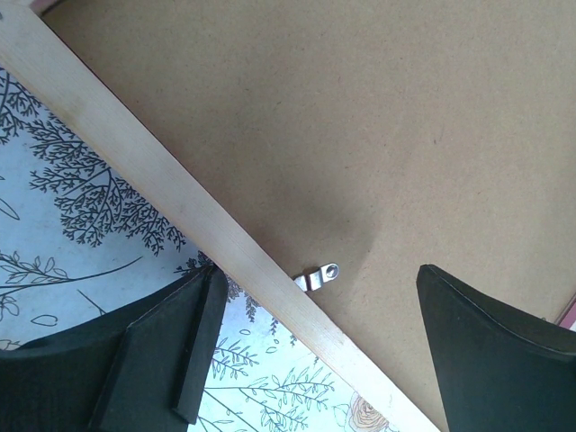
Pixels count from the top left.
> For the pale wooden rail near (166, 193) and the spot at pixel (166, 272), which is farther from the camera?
The spot at pixel (166, 272)
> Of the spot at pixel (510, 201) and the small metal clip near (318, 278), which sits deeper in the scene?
The spot at pixel (510, 201)
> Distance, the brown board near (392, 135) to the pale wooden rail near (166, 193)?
100 mm
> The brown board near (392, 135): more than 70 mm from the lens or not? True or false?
True
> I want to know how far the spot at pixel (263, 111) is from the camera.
145 mm
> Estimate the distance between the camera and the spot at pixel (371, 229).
176 mm
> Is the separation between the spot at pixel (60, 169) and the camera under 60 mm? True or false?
False
